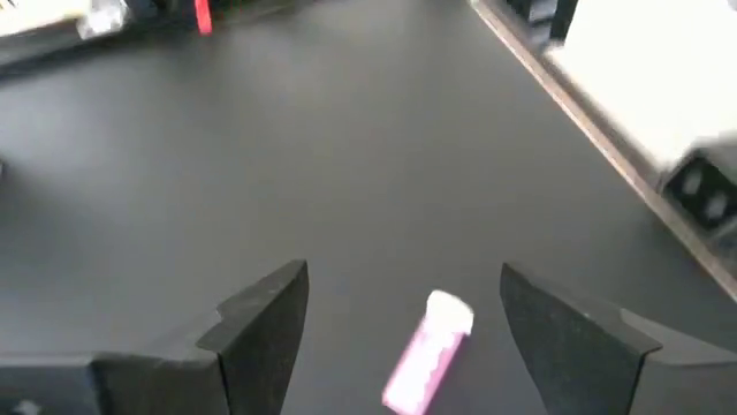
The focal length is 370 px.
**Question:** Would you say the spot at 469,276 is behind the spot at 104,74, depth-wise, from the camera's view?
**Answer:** No.

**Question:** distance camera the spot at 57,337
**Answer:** 25.0cm.

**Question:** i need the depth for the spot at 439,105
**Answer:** 32.6cm.

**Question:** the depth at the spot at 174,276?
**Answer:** 26.5cm.

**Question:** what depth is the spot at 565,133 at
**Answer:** 29.3cm.

